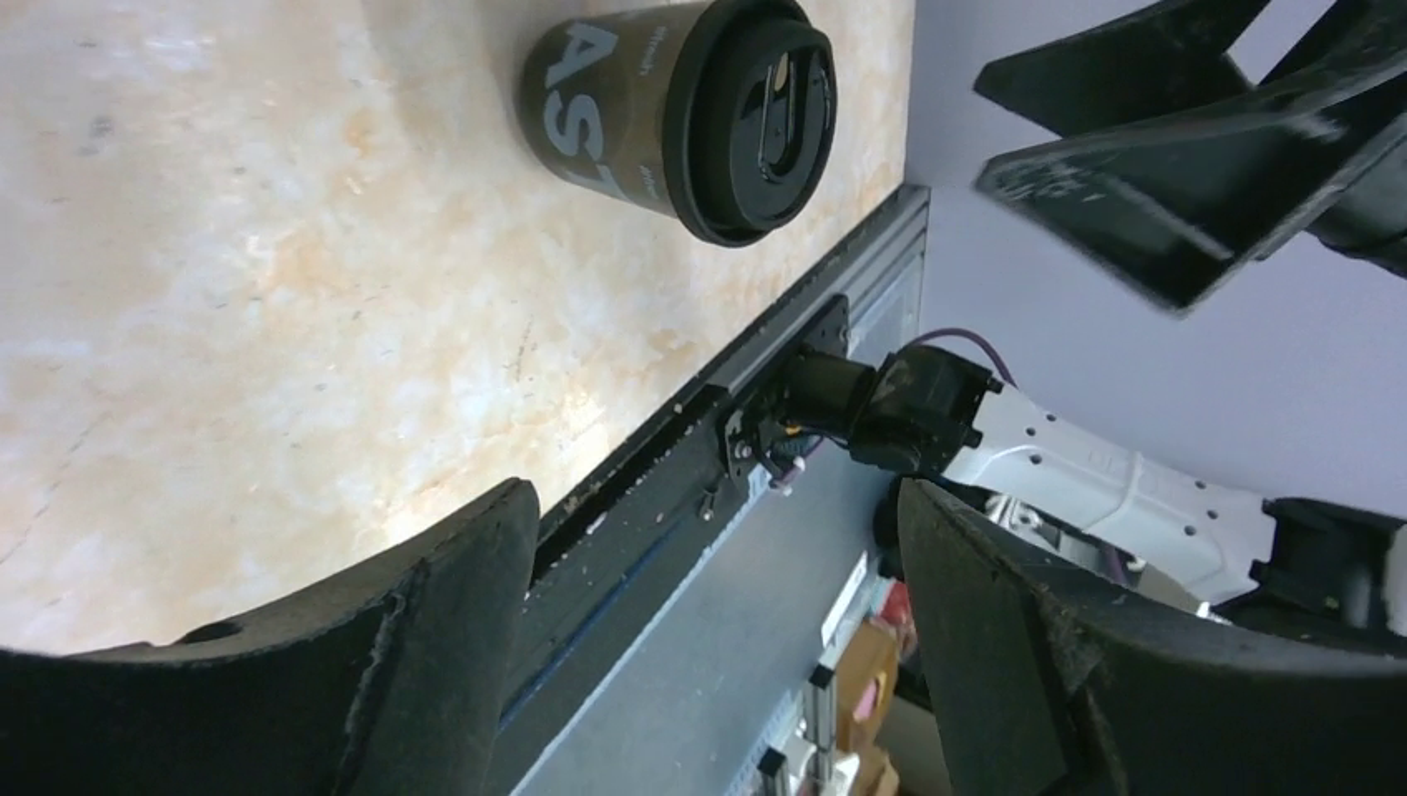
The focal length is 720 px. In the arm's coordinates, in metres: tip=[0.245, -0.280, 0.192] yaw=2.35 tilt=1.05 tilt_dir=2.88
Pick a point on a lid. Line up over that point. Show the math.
Lid: at (749, 106)
Where the gripper would land: (276, 337)
Offset right in the image ≈ 0.111 m
Offset up in the image ≈ 0.071 m
Image right, in the arm's axes = (cos(yaw), sin(yaw)) = (cos(2.35), sin(2.35)) = (-0.703, 0.711)
Image up, in the arm's axes = (-sin(yaw), cos(yaw)) = (-0.711, -0.703)
Move = offset right * image right + offset up * image up = 0.111 * (-0.703, 0.711) + 0.071 * (-0.711, -0.703) = (-0.129, 0.029) m
Target = tip + move = (0.245, -0.280) + (-0.129, 0.029) = (0.116, -0.251) m
Length of the move = sqrt((-0.129)^2 + 0.029^2) = 0.132 m
Lined up to begin with (within 0.02 m)? 0.132 >= 0.02, so no
